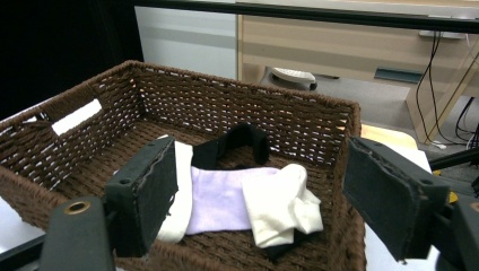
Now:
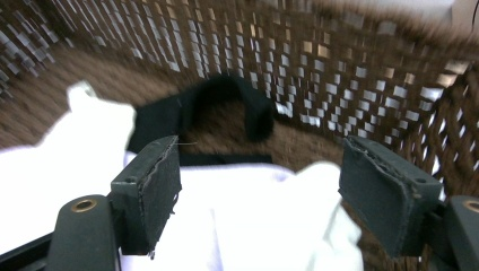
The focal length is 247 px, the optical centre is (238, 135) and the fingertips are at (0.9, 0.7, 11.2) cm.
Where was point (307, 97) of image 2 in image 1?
[286, 140]
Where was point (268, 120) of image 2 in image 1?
[265, 148]
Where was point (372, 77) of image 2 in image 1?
[313, 124]
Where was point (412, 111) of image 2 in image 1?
[337, 140]
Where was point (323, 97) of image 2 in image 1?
[294, 139]
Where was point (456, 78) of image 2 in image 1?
[346, 120]
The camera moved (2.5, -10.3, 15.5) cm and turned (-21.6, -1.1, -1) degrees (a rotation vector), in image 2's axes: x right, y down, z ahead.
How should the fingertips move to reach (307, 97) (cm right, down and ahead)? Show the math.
In image 1: (286, 140)
Lens distortion: small
Corrected for the turn = (286, 140) rotated by (21.6, 1.1, 1) degrees = (295, 44)
Shift in y = 44 - 97 = -53 px
Pixels from centre = 44 - 135 = -91 px
Depth = (focal length × move down - pixels from centre × move ahead) / shift = (247 × (-10.3) - (-91) × 15.5) / (-53) = (-2544.1 - (-1410.5)) / (-53) = -1133.6 / (-53) = 21.4 cm
Right of the camera = (x - centre x) × depth / focal length = (307 - 238) × 21.4 / 247 = 6.0 cm
Down from the camera = (y - centre y) × depth / focal length = (97 - 135) × 21.4 / 247 = -3.3 cm
Offset = (right, down, depth) - fingertips = (6.0, -3.3, 21.4) - (0.9, 0.7, 11.2) = (5.1, -4.0, 10.2) cm
Between the fingers? no
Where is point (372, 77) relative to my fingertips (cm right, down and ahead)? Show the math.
In image 1: (313, 124)
Lens distortion: small
Corrected for the turn = (313, 124) rotated by (21.6, 1.1, 1) degrees = (327, 25)
Shift in y = 25 - 77 = -52 px
Pixels from centre = 25 - 135 = -110 px
Depth = (focal length × move down - pixels from centre × move ahead) / shift = (247 × (-10.3) - (-110) × 15.5) / (-52) = (-2544.1 - (-1705)) / (-52) = -839.1 / (-52) = 16.1 cm
Right of the camera = (x - centre x) × depth / focal length = (372 - 238) × 16.1 / 247 = 8.7 cm
Down from the camera = (y - centre y) × depth / focal length = (77 - 135) × 16.1 / 247 = -3.8 cm
Offset = (right, down, depth) - fingertips = (8.7, -3.8, 16.1) - (0.9, 0.7, 11.2) = (7.8, -4.5, 4.9) cm
Between the fingers? no
